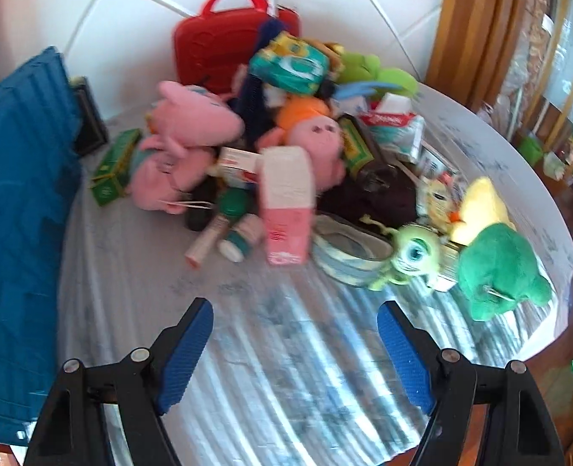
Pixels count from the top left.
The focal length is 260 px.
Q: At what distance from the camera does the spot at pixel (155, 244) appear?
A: 342 mm
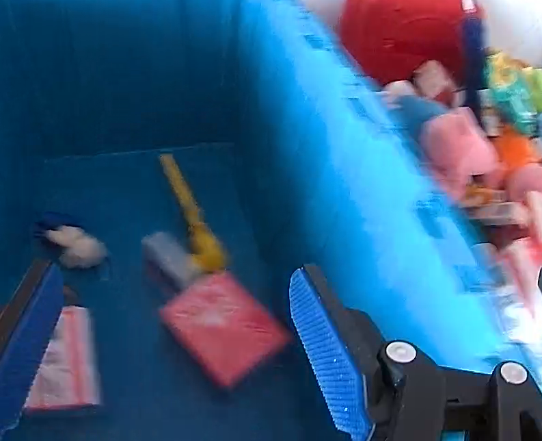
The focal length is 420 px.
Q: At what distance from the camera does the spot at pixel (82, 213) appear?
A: 551 mm
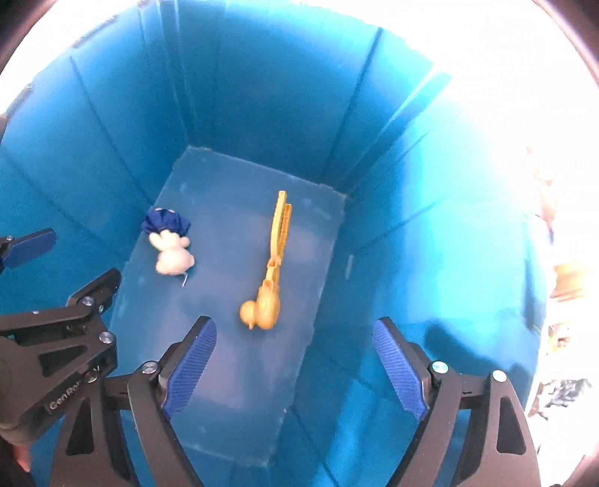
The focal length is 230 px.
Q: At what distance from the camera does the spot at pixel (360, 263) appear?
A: 263 mm
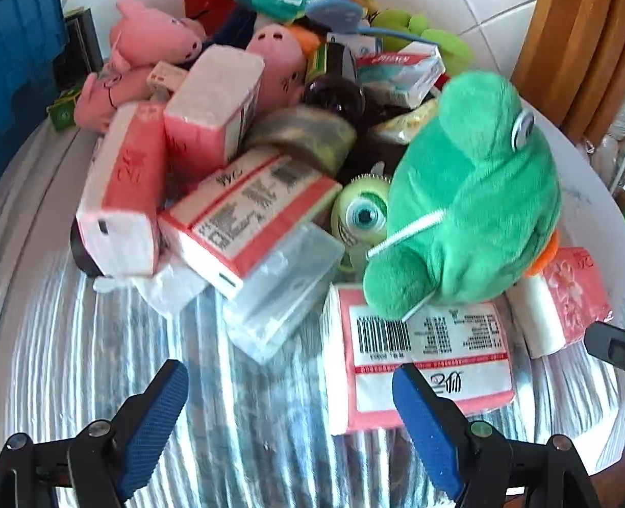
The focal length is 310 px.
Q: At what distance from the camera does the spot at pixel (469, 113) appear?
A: 111 mm
